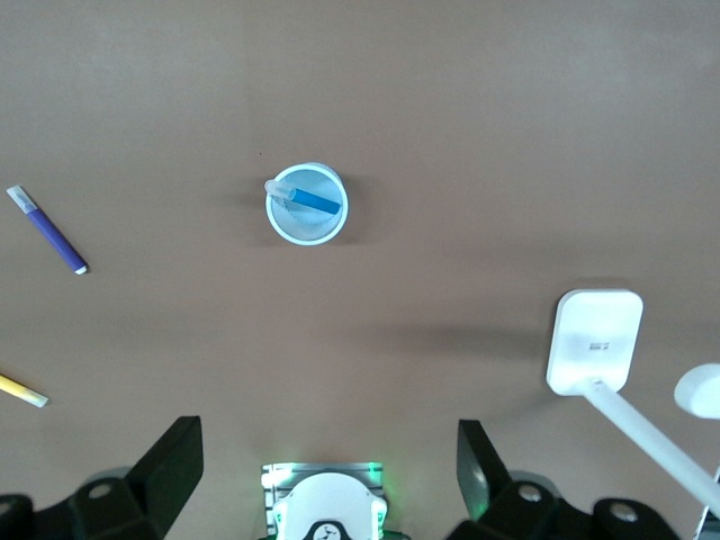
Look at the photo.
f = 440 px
**Range to the blue marker located at column 312, row 203, in m? A rough figure will do. Format: JSON**
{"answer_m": 0.54}

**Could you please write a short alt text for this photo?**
A robot gripper faces a plain surface with a cup, some markers and a white object with a long arm.

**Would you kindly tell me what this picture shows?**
It shows a brownish-grey surface with a pale cup holding a blue marker, a purple-blue marker and a yellow one to the left, a white object with a flat rounded base and a long arm on the right, and black gripper parts along the bottom edge.

**Need the closer of pixel column 612, row 392 and pixel column 327, row 90 to the camera. Format: JSON**
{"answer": "pixel column 327, row 90"}

**In terms of distance to the camera, which is greater: pixel column 110, row 500 or pixel column 442, row 377? Format: JSON**
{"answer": "pixel column 442, row 377"}

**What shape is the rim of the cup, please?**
Round

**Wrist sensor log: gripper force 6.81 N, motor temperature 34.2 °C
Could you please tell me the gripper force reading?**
6.81 N

